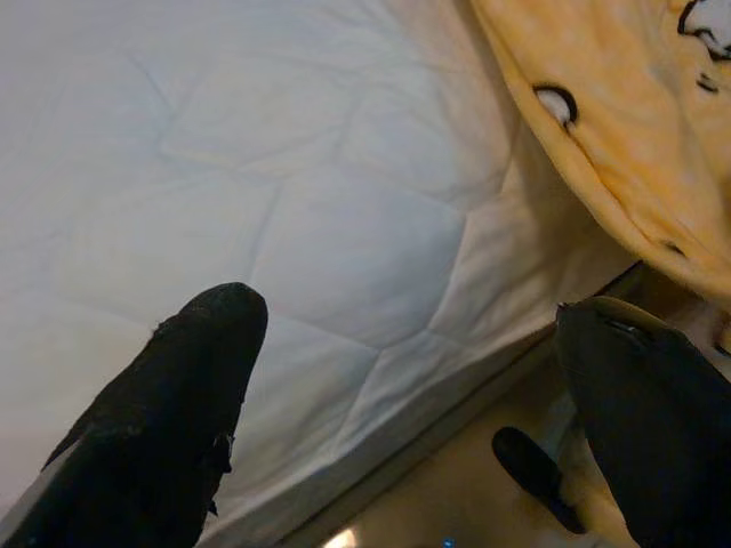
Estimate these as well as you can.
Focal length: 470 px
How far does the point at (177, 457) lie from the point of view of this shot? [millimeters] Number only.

65

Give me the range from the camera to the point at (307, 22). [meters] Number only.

0.358

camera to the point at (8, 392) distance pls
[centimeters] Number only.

22.7

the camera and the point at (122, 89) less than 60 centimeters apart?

Yes

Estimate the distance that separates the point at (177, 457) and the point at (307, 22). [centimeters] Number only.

36.6

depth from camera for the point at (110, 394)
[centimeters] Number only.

6.3

